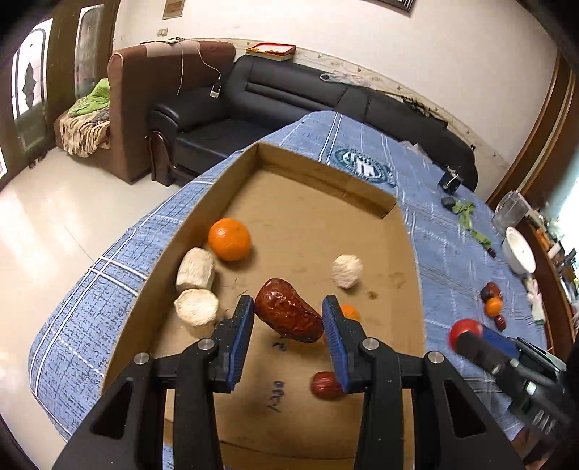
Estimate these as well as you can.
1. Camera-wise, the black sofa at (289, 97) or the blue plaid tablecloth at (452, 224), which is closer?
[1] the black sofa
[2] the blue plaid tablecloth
2
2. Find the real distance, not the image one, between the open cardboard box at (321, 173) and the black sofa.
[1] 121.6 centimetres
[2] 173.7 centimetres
1
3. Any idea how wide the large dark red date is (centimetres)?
2.4 centimetres
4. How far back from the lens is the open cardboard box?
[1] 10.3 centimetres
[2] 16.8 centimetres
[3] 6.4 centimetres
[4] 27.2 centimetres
4
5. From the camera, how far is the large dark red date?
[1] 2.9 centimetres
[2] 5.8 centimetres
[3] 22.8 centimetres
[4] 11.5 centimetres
4
